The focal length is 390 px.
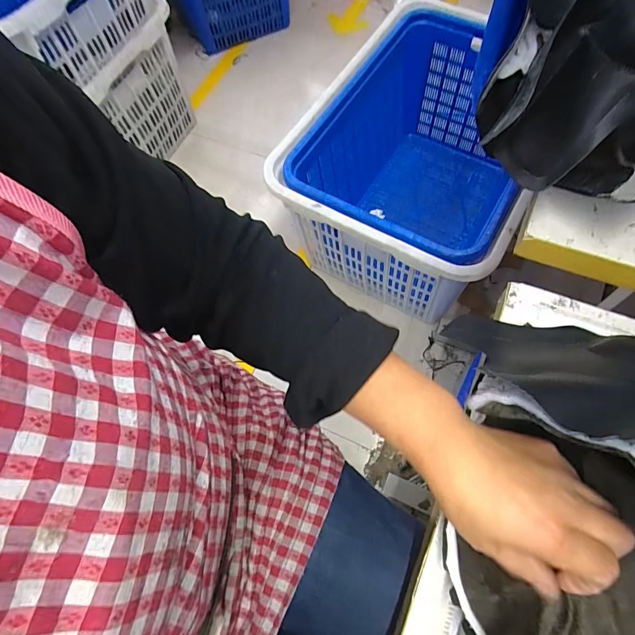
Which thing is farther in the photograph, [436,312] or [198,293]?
[436,312]

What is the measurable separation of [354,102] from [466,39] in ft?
1.375

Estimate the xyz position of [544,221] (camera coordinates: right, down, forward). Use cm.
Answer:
(25.1, -10.4, 42.2)

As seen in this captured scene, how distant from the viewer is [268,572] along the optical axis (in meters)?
0.375

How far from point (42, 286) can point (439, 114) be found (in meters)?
1.508

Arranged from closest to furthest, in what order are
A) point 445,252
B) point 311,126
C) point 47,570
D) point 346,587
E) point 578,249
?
point 47,570 → point 346,587 → point 578,249 → point 445,252 → point 311,126

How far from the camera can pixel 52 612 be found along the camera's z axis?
15.8 cm

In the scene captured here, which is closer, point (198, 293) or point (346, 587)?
point (198, 293)

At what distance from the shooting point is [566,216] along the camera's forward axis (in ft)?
1.398

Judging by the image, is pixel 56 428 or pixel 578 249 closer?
pixel 56 428

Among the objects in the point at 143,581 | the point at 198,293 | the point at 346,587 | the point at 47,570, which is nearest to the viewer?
the point at 47,570

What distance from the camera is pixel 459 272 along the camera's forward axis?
783 millimetres

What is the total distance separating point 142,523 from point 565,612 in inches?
10.71

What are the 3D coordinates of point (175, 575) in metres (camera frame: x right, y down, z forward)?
(-0.076, 0.140, 0.214)

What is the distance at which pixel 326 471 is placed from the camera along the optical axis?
0.423 meters

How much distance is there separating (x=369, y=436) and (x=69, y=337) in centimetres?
93.4

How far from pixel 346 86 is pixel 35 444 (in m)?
1.151

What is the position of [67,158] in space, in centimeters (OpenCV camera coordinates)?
(-10.6, -6.7, 17.8)

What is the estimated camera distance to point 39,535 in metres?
0.159

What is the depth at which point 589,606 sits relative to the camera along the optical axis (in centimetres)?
23.9

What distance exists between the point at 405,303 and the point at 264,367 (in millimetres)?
829

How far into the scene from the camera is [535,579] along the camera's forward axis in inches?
9.78

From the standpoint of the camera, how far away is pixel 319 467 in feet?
1.386
